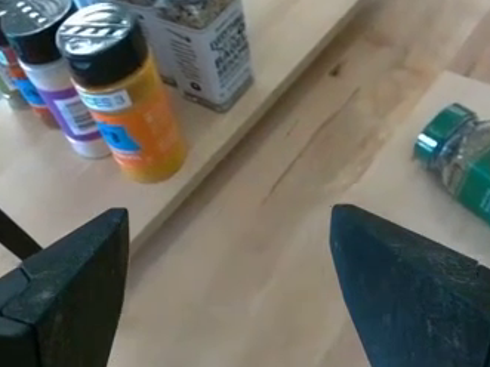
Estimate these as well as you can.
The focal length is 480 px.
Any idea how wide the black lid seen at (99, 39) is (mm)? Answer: Best guess: 38 mm.
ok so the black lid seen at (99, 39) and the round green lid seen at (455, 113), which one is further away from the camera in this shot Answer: The round green lid, by depth.
